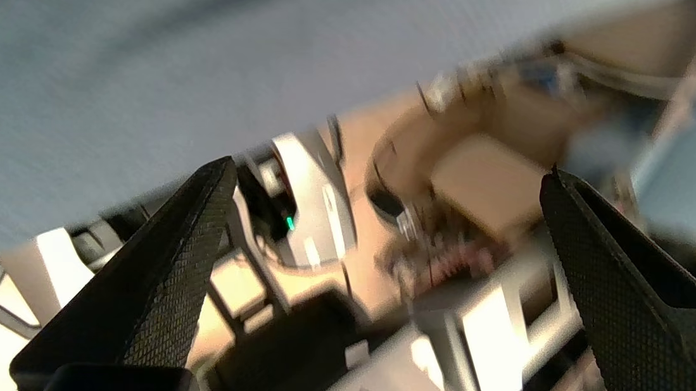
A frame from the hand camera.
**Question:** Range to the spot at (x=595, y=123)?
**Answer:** 103.5 centimetres

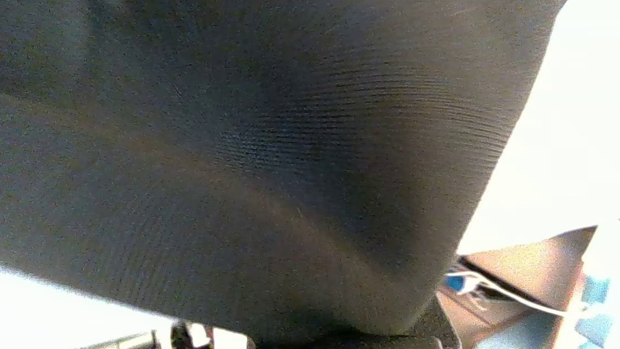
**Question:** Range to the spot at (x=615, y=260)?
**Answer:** 89.3 centimetres

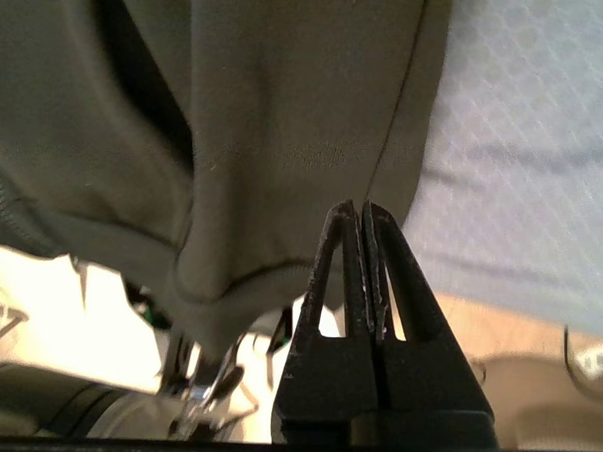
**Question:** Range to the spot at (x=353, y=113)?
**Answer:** 19.7 centimetres

